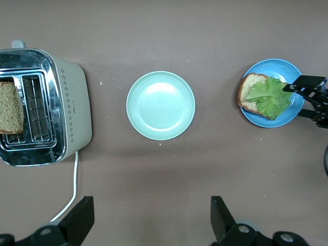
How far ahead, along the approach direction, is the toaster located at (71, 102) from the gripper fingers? 30 cm
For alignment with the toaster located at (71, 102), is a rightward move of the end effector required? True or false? false
